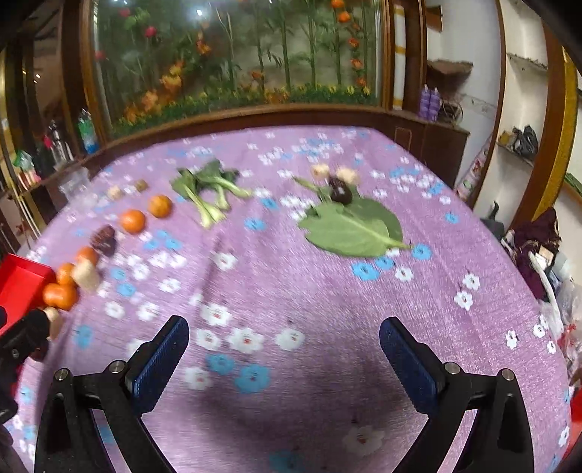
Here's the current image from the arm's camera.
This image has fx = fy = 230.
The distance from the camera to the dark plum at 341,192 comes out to 29.0 cm.
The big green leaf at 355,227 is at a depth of 24.4 cm.
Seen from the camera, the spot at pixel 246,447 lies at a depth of 9.7 cm.
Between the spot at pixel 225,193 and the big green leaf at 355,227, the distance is 19.2 cm.
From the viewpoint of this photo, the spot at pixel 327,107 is 112.3 cm away.
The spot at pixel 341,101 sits 115.9 cm from the camera.
